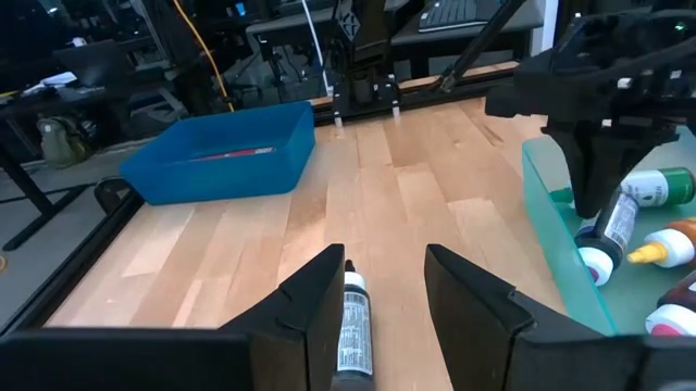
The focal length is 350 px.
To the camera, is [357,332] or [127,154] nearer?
[357,332]

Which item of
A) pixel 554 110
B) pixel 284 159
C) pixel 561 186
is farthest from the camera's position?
pixel 284 159

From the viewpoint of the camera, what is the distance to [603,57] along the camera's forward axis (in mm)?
226

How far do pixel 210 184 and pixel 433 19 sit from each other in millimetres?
728

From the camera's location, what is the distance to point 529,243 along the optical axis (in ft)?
1.076

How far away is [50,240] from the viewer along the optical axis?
7.054 ft

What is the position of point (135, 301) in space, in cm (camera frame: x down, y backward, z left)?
(10.5, -35.9, 22.2)

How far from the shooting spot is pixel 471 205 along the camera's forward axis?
0.389 metres

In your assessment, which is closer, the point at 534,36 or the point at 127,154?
the point at 534,36

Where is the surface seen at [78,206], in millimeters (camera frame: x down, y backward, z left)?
(57, -2489, 1948)

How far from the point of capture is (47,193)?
9.208ft

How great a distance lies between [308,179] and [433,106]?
0.295 m

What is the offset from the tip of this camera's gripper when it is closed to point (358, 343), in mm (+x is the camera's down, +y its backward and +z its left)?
(80, -131, 5)

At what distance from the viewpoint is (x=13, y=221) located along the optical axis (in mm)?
2485

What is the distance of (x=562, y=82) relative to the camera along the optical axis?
0.222m

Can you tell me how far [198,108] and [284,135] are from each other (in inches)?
70.05

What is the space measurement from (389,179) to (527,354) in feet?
1.362

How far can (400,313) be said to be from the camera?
29.0cm

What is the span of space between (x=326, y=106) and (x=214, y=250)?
387mm

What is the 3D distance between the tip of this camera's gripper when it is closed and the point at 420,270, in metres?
0.226

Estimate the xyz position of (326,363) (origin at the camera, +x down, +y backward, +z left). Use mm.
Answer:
(36, -77, 5)

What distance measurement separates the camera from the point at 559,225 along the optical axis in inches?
10.30

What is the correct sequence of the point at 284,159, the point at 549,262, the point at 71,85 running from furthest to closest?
the point at 71,85 → the point at 284,159 → the point at 549,262

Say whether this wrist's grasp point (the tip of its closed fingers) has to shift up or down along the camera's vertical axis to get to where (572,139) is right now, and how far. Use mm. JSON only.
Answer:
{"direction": "up", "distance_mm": 64}

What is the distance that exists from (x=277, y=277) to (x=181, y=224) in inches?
7.75

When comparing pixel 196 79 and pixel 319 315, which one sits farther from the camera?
pixel 196 79

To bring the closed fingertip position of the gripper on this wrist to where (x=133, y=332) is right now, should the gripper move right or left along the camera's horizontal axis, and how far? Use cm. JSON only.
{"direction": "left", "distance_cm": 3.2}
